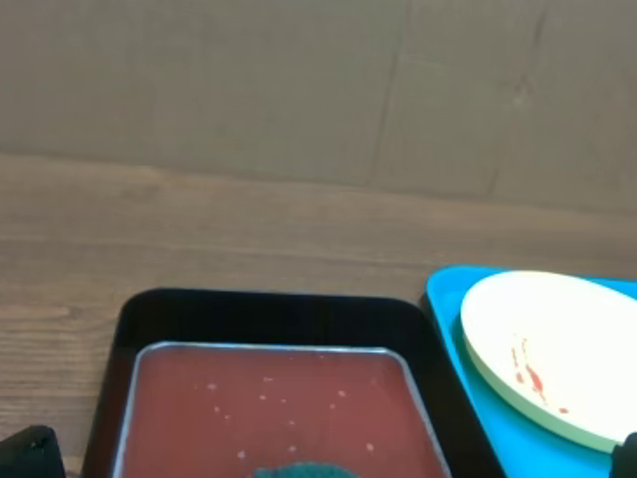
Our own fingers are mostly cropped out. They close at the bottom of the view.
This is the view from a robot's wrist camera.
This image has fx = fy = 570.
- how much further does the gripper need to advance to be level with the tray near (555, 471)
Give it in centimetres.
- 16.5 centimetres in the pointing direction.
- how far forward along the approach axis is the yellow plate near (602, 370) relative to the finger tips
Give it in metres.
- Still 0.260 metres.
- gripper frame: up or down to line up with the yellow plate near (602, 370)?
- It's down in the gripper's frame.
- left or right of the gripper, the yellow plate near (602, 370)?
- Right, judging by the image.
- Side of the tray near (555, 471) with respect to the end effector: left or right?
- Going by the photo, right.
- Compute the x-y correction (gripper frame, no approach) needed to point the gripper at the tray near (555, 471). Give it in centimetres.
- It's 12.5 centimetres right and 17.9 centimetres down.
